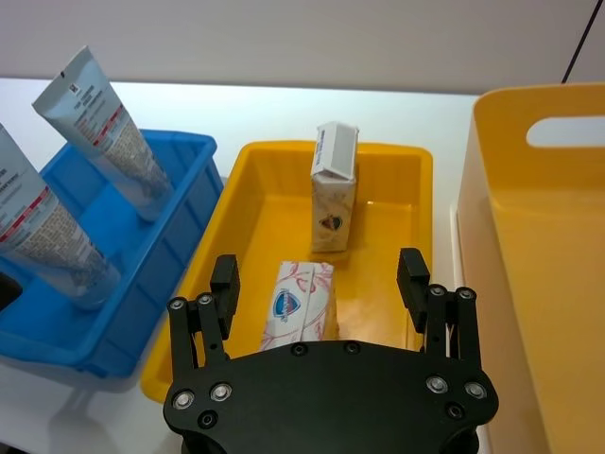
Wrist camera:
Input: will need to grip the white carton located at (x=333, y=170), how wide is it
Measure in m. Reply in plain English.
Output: About 0.032 metres across.
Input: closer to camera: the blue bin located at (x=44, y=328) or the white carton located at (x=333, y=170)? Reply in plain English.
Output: The white carton, by the look of it.
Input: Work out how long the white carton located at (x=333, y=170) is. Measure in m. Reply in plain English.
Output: My estimate is 0.116 metres.
